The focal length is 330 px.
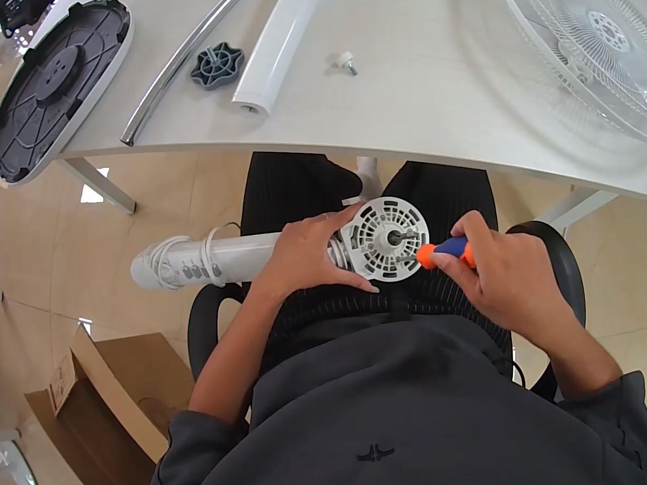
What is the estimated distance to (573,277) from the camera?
412 millimetres

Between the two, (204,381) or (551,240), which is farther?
(551,240)

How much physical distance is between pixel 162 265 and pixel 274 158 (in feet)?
1.01

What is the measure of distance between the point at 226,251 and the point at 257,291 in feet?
0.34

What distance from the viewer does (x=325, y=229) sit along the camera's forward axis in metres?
0.41

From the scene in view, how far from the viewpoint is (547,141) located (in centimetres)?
36.8

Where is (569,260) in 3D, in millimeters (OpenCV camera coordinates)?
(394, 31, 429)

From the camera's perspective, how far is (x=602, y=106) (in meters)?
0.30

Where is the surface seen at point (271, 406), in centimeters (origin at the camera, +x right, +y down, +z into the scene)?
(-6.5, 18.8, 34.9)

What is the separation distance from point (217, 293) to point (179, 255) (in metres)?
0.09

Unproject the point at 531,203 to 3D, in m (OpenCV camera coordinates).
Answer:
(0.855, -0.166, 1.175)

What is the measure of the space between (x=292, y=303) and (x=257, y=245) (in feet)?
0.34

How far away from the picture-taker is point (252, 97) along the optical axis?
1.161 feet

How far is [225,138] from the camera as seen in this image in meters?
0.39

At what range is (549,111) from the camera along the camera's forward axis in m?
0.37

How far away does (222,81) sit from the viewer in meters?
0.39

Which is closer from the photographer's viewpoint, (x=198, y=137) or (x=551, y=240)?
(x=198, y=137)

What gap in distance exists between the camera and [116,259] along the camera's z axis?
1.21 m

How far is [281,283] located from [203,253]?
150 mm

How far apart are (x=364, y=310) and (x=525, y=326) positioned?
0.23 meters
